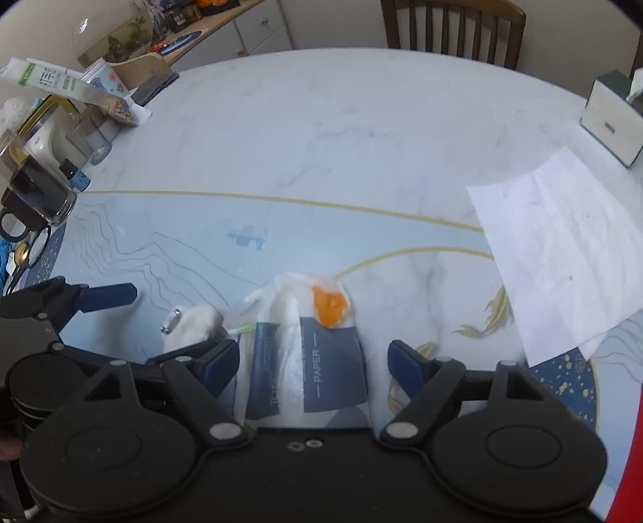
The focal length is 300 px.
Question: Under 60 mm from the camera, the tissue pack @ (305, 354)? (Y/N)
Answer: N

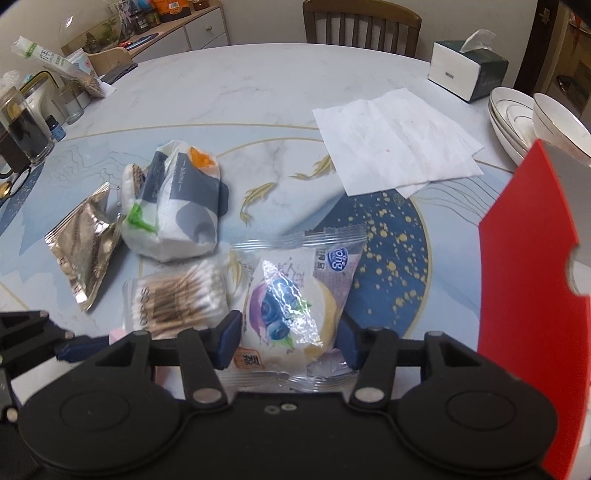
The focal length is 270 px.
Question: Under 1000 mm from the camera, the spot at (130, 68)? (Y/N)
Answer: Y

